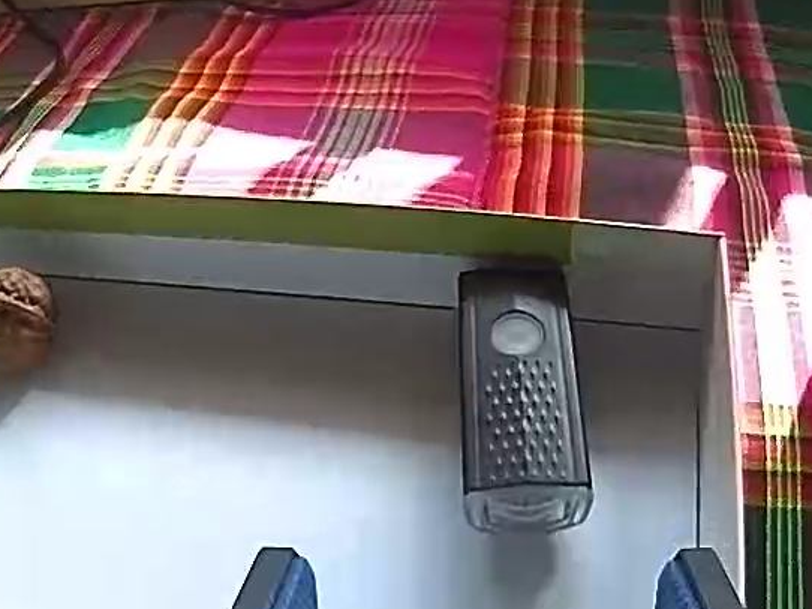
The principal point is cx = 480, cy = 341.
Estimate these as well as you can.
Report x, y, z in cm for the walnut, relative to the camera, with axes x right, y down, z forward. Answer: -12.9, -0.7, 22.9
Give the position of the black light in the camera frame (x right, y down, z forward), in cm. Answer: 0.9, 1.4, 20.1
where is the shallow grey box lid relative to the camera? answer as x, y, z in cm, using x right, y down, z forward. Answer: -8.5, 4.7, 20.5
